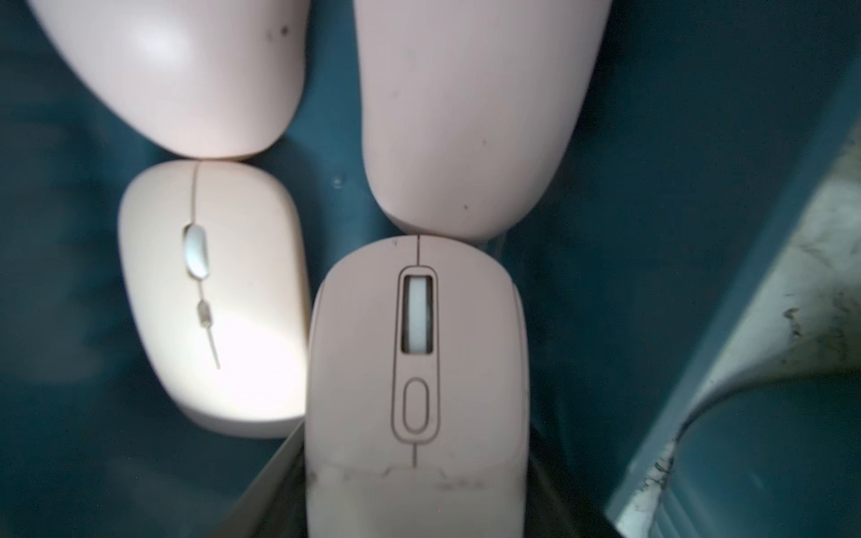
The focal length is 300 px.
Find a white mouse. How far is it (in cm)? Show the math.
Position in the image: (417, 421)
Edge pixels: (308, 386), (528, 386)
Apparent span = 528 - 308 = 220 px
Actual span ≈ 5.0 cm
Depth = focal length · actual span / apparent span = 300 · 5.0 / 220 = 6.8 cm
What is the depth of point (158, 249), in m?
0.091
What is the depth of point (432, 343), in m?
0.070
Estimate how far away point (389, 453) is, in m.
0.064
